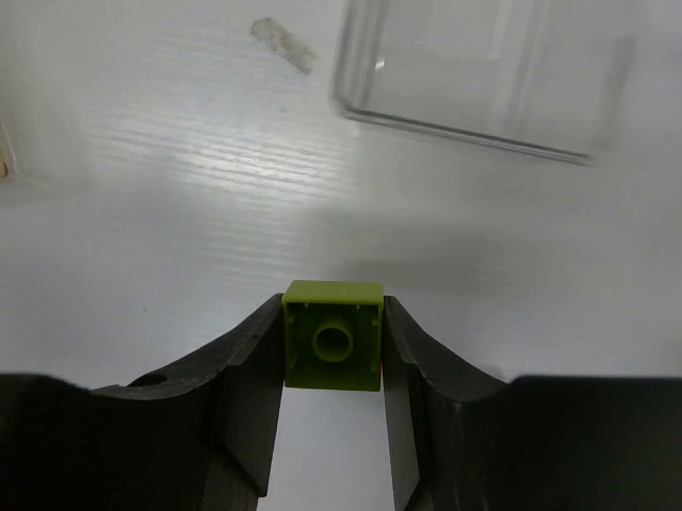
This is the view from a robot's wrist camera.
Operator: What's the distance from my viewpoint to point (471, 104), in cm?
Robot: 17.9 centimeters
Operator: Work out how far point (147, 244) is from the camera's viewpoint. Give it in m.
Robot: 0.196 meters
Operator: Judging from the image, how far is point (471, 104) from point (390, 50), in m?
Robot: 0.041 meters
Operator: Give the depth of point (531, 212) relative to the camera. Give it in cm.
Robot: 18.7 centimeters
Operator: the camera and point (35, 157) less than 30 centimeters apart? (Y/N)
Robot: Y
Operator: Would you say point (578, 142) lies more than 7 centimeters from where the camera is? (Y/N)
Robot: Y
